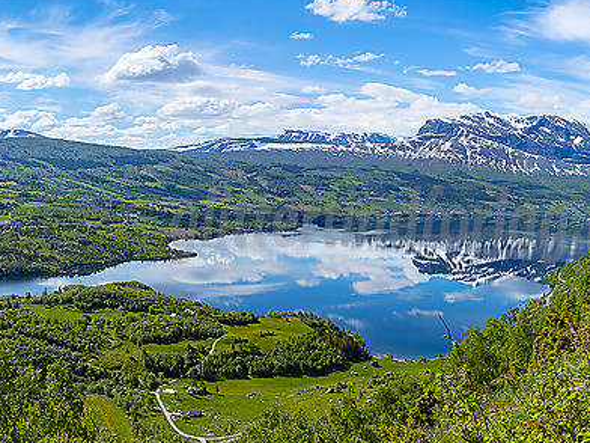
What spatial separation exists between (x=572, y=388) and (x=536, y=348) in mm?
3652

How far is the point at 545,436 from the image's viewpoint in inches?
209

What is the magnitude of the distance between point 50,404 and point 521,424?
108ft

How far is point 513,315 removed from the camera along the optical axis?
87.6 feet

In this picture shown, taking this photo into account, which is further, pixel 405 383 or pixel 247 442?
pixel 247 442

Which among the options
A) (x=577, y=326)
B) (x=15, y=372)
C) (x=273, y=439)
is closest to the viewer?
(x=577, y=326)

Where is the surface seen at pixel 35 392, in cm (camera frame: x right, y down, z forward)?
(-1303, 894, 3334)

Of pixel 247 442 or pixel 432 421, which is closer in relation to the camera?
pixel 432 421

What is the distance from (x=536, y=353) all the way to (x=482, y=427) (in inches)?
116

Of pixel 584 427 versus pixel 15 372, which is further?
pixel 15 372

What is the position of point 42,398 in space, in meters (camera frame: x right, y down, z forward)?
(-13.13, 9.62, 34.54)

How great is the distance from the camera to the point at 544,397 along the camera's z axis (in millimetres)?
6122

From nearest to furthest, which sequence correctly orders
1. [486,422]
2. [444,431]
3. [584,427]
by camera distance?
1. [584,427]
2. [486,422]
3. [444,431]

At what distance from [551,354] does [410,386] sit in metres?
29.8

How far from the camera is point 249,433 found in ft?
230

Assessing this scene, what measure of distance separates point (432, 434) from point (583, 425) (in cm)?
473

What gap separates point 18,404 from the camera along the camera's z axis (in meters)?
31.8

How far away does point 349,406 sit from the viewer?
4650 centimetres

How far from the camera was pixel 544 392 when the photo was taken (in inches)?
239

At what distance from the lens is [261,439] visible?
6028 cm

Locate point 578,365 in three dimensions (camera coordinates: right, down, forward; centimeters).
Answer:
(404, 205, 753)

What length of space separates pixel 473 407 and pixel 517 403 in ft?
2.93

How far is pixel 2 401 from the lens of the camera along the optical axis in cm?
3110
